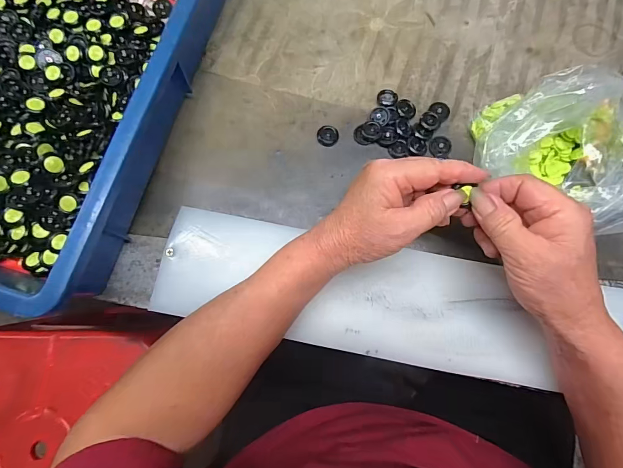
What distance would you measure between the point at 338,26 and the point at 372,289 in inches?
10.60

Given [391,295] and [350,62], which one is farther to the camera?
[350,62]

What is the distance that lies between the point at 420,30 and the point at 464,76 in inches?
2.65

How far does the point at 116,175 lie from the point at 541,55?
1.341 feet

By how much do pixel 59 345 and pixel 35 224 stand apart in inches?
9.72

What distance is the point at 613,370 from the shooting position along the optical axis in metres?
0.22

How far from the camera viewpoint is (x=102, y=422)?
8.81 inches

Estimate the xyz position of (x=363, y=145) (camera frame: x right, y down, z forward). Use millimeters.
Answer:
(49, -84, 340)

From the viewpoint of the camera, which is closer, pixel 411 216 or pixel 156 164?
pixel 411 216

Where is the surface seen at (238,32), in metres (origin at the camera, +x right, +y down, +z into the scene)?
(-0.074, -0.205, 0.365)

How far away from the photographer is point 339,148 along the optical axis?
1.118 feet

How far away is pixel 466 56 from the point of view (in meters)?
0.36

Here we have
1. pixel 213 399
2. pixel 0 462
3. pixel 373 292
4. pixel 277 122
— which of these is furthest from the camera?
pixel 0 462

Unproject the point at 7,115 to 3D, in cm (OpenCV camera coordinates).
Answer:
(-26.0, -10.2, 30.7)

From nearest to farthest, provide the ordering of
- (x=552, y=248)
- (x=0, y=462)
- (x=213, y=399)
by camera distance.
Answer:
(x=552, y=248), (x=213, y=399), (x=0, y=462)

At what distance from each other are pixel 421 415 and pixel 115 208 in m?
0.34

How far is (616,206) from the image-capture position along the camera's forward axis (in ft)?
0.96

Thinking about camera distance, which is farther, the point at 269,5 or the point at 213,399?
the point at 269,5

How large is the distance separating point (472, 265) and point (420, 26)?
25.0 centimetres

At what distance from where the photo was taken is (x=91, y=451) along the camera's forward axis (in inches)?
8.35

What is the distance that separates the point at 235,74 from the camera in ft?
1.17

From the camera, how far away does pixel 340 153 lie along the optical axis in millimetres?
340

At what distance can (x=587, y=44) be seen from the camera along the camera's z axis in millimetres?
364
